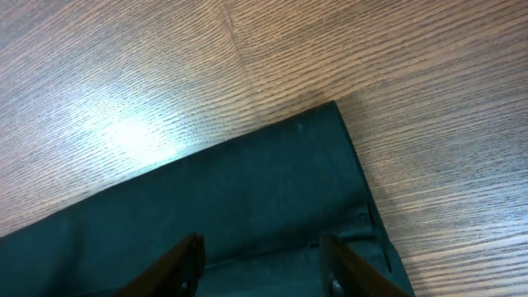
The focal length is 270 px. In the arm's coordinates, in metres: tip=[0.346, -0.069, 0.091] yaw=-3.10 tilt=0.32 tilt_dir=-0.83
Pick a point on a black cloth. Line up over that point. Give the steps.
Black cloth: at (268, 190)
Going straight down, the gripper lands at: (291, 173)
Offset right in the picture ≈ -0.017 m
Offset up in the picture ≈ -0.014 m
Picture right, in the arm's axes = (cos(yaw), sin(yaw)) = (cos(-3.10), sin(-3.10)) = (-0.999, -0.042)
Picture up, in the arm's axes = (-sin(yaw), cos(yaw)) = (0.042, -0.999)
Move = offset right × picture right + offset up × picture up = -0.017 × (-0.999, -0.042) + (-0.014) × (0.042, -0.999) = (0.016, 0.015) m
Goal = tip + move = (0.346, -0.069) + (0.016, 0.015) = (0.362, -0.054) m
Length of the move = √(0.016² + 0.015²) = 0.022 m
Lined up before the move (within 0.02 m)? 0.022 ≥ 0.02, so no
